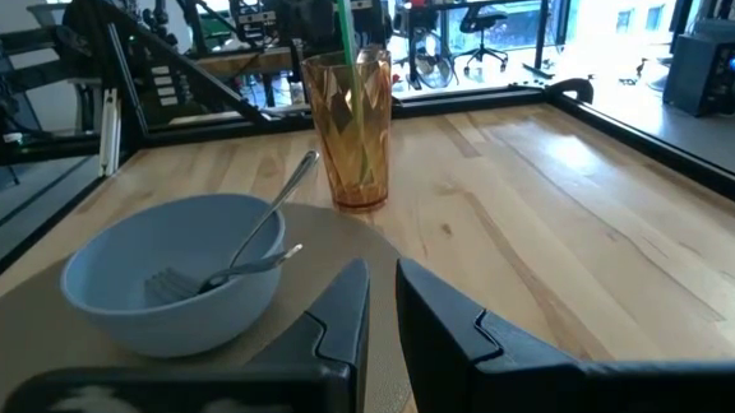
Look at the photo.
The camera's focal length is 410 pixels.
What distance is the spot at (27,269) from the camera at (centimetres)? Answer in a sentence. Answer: Relative to the camera, the spot at (27,269) sits at a depth of 39.9 cm.
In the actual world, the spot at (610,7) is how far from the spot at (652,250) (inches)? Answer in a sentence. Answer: Measured in 3D, the distance from the spot at (610,7) to the spot at (652,250) is 189.2 in.
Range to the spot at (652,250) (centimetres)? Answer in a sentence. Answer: The spot at (652,250) sits 35.5 cm from the camera.
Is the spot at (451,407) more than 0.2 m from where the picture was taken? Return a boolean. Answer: false
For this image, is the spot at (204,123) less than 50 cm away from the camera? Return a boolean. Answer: false
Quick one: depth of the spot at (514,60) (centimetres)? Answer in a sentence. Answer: Measured from the camera, the spot at (514,60) is 437.8 cm away.
